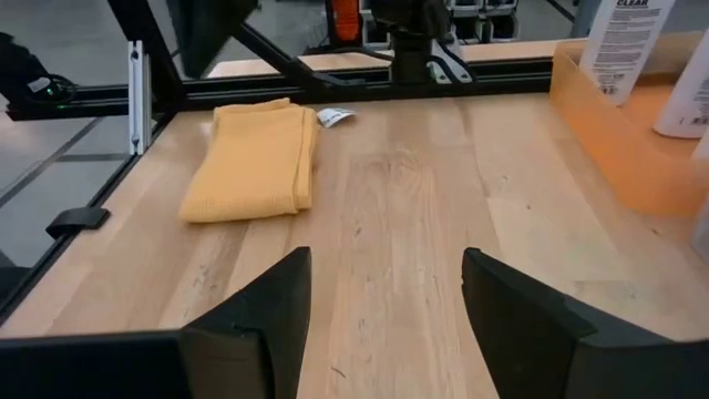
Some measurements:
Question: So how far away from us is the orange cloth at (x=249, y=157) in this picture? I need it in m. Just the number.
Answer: 0.396

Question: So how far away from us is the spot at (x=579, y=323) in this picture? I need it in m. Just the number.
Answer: 0.063

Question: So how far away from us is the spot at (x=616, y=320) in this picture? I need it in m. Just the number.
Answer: 0.064

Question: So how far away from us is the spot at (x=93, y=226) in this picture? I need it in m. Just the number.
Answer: 0.370

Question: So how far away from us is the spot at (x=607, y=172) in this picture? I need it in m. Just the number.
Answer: 0.359

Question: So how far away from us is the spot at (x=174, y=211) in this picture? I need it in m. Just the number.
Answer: 0.383

